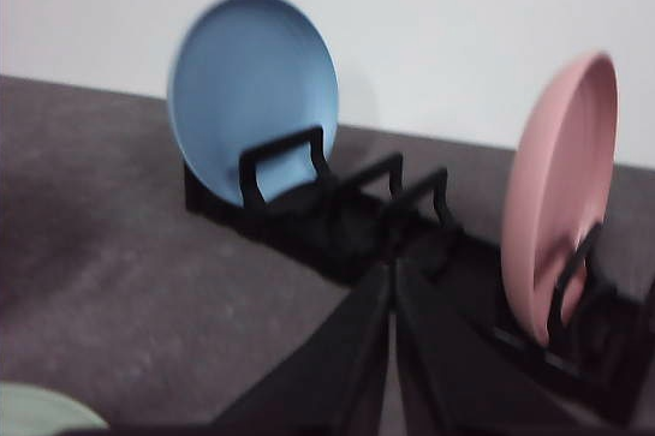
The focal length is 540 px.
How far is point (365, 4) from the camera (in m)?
0.718
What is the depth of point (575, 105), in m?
0.390
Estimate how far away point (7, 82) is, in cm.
80.4
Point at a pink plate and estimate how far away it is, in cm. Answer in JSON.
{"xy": [560, 193], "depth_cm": 41.5}
